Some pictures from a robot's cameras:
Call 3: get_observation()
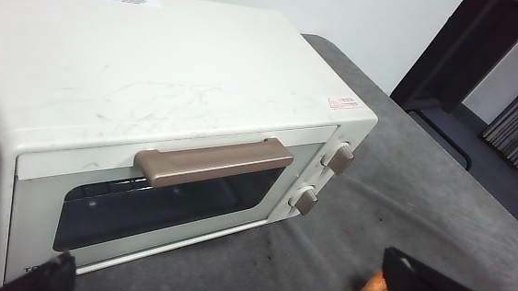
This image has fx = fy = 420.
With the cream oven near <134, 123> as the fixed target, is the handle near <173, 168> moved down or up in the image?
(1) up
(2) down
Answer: 1
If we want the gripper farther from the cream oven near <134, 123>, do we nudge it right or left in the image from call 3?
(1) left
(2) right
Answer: 2
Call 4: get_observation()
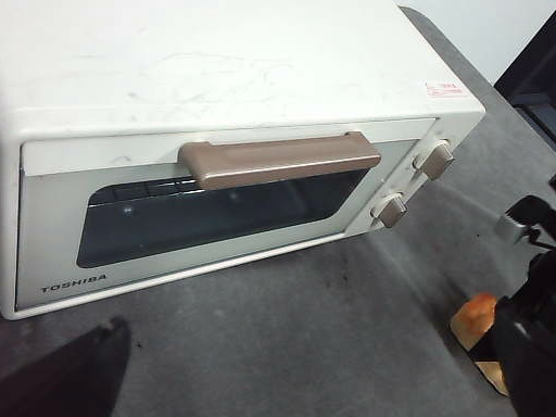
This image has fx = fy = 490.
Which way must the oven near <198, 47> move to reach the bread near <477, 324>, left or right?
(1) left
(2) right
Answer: 2
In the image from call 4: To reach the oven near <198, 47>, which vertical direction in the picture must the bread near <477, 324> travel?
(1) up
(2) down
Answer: 1
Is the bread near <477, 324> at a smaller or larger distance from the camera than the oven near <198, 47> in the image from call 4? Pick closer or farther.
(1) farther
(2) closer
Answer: 1
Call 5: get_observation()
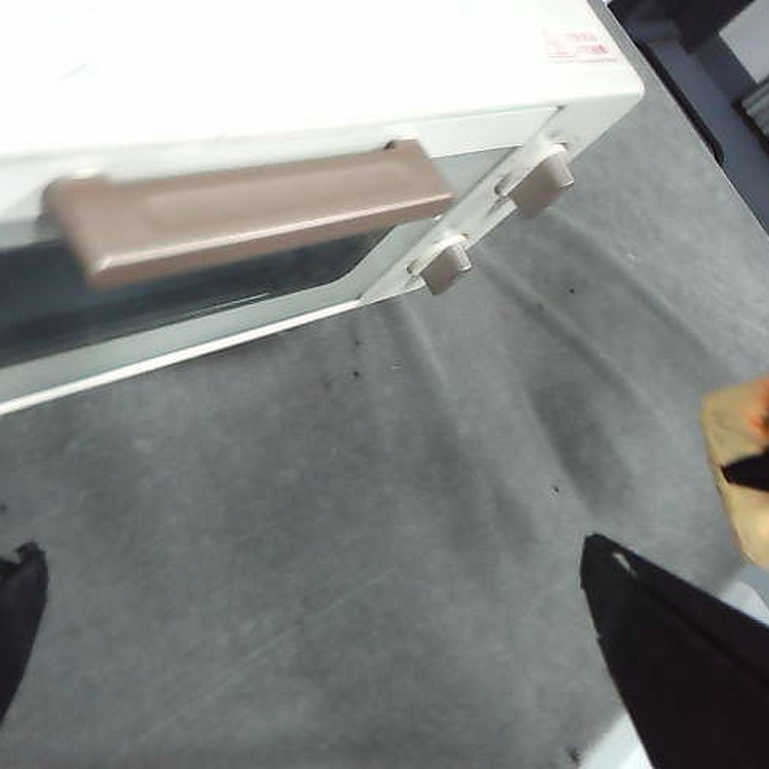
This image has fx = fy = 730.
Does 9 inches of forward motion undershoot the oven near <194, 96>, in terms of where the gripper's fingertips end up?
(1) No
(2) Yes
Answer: 1
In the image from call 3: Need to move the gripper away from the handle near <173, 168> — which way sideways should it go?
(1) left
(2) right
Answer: 2
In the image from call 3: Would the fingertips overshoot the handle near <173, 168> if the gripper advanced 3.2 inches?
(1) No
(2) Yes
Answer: 1
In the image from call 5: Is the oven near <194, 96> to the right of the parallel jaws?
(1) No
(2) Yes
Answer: 1
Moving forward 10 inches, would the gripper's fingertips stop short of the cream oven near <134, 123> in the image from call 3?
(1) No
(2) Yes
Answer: 1
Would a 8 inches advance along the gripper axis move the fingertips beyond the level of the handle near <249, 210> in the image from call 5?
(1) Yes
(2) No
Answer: 1
